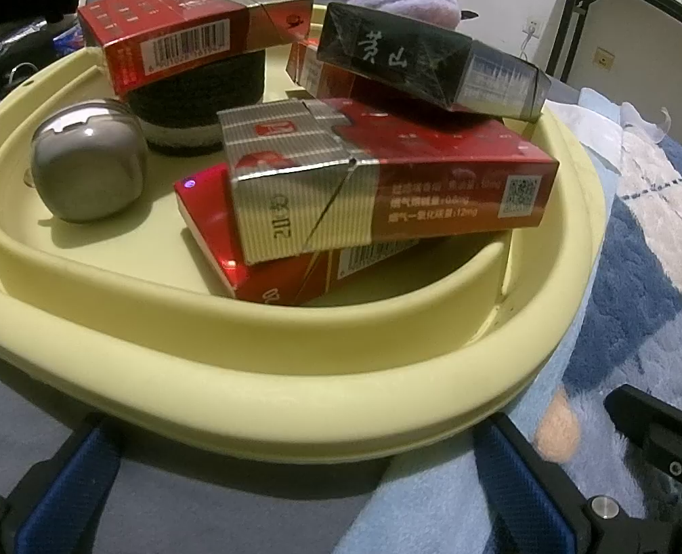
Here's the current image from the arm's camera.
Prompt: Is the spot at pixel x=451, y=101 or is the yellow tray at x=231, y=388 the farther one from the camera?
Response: the spot at pixel x=451, y=101

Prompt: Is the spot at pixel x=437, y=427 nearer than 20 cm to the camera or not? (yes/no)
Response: yes

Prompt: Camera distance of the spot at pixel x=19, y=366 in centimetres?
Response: 7.9 cm

